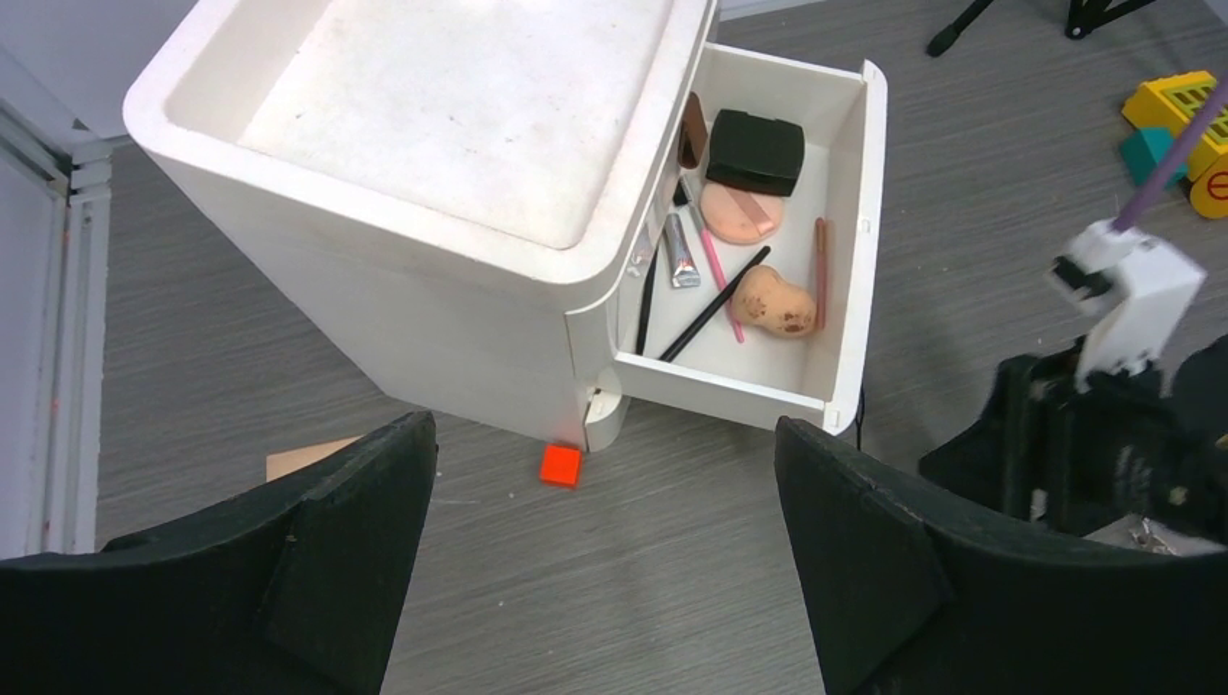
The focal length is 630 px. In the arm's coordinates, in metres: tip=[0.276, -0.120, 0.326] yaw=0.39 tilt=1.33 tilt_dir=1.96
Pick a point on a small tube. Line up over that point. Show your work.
Small tube: pixel (684, 274)
Spot straight below the gripper: (606, 576)
Gap right in the picture ≈ 0.050 m
Gap up in the picture ≈ 0.183 m
Picture right, in the arm's axes = (cos(yaw), sin(yaw)) = (cos(0.39), sin(0.39)) = (0.925, 0.380)
Picture up, in the arm's axes = (-sin(yaw), cos(yaw)) = (-0.380, 0.925)
Move = gap right · picture right + gap up · picture up = 0.050 · (0.925, 0.380) + 0.183 · (-0.380, 0.925) = (-0.023, 0.188) m
Target = tip + move = (0.276, -0.120) + (-0.023, 0.188) = (0.253, 0.068) m
Length of the move = √((-0.023)² + 0.188²) = 0.189 m
Already lined up (within 0.02 m)? 0.189 ≥ 0.02, so no
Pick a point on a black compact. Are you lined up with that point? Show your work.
Black compact: pixel (756, 145)
Spot straight below the gripper: (606, 576)
Gap right in the picture ≈ 0.102 m
Gap up in the picture ≈ 0.272 m
Picture right, in the arm's axes = (cos(yaw), sin(yaw)) = (cos(0.39), sin(0.39)) = (0.925, 0.380)
Picture up, in the arm's axes = (-sin(yaw), cos(yaw)) = (-0.380, 0.925)
Move = gap right · picture right + gap up · picture up = 0.102 · (0.925, 0.380) + 0.272 · (-0.380, 0.925) = (-0.009, 0.290) m
Target = tip + move = (0.276, -0.120) + (-0.009, 0.290) = (0.267, 0.170) m
Length of the move = √((-0.009)² + 0.290²) = 0.290 m
Lined up (within 0.02 m)? 0.290 ≥ 0.02, so no
